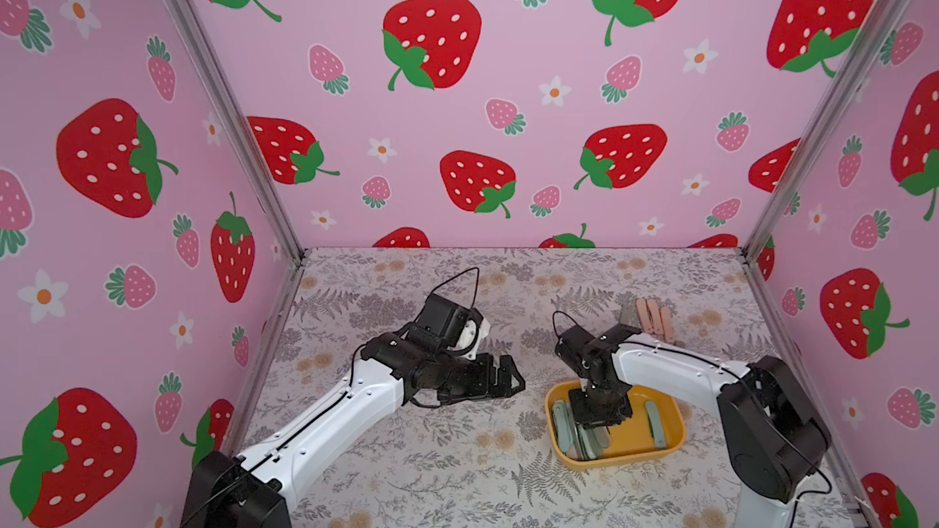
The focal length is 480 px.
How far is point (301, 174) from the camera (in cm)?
108.4
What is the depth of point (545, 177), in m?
1.107
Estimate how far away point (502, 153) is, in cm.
105.8
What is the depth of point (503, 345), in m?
1.052
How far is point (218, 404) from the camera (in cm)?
94.7
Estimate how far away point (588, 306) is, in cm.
112.5
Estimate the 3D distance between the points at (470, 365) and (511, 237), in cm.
58.1
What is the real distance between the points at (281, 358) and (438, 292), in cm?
37.1
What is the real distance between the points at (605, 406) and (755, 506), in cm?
26.8
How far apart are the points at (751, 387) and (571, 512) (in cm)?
42.9
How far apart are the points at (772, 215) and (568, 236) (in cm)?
48.9
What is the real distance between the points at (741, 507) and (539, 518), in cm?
35.0
